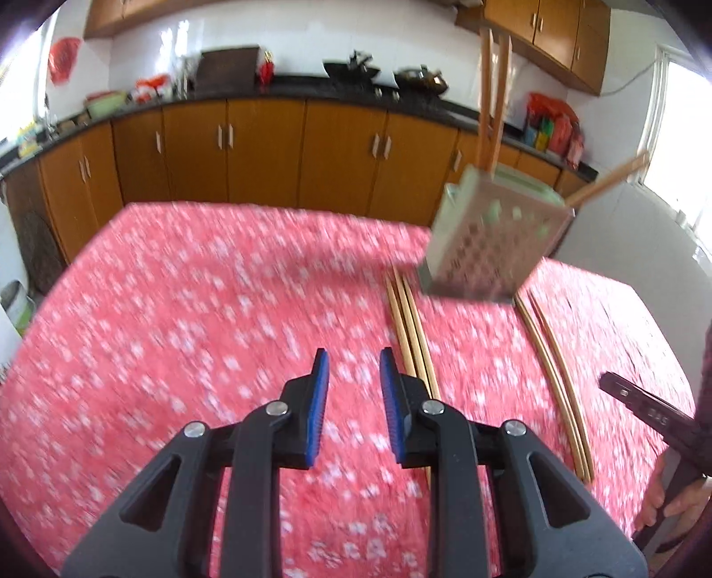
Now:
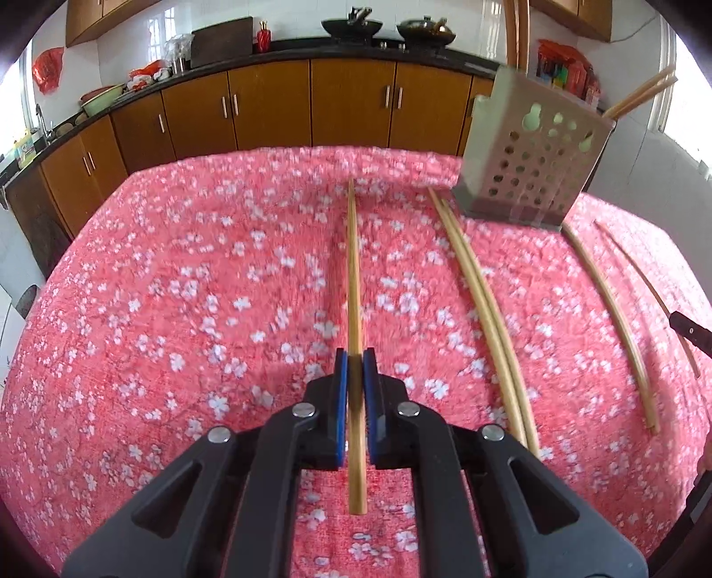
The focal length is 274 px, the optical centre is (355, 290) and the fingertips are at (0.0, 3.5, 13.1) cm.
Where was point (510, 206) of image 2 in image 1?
[465, 286]
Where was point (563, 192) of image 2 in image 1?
[516, 273]
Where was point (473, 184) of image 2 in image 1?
[433, 268]
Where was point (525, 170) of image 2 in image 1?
[481, 257]
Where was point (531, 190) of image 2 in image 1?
[485, 273]
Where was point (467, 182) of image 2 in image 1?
[428, 265]
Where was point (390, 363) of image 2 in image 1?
[345, 419]
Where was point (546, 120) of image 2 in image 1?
[504, 214]
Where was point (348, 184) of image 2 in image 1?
[325, 258]
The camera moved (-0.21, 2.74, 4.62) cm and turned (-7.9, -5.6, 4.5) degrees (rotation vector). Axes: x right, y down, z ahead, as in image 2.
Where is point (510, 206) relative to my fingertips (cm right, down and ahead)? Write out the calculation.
Same point in image 1: (465, 286)
Lens distortion: too large to triangulate
Estimated depth ≈ 22.4 cm
Right of the camera ≈ 15.0 cm
Down from the camera ≈ -8.1 cm
Offset = (right, down, depth) - fingertips = (15.0, -8.1, 22.4) - (0.0, 3.5, 13.1) = (15.0, -11.6, 9.3) cm
Between the fingers? no
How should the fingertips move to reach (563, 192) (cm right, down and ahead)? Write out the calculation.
Same point in image 1: (516, 273)
Lens distortion: too large to triangulate
Estimated depth ≈ 20.4 cm
Right of the camera ≈ 21.1 cm
Down from the camera ≈ -9.9 cm
Offset = (right, down, depth) - fingertips = (21.1, -9.9, 20.4) - (0.0, 3.5, 13.1) = (21.1, -13.4, 7.3) cm
Between the fingers? no
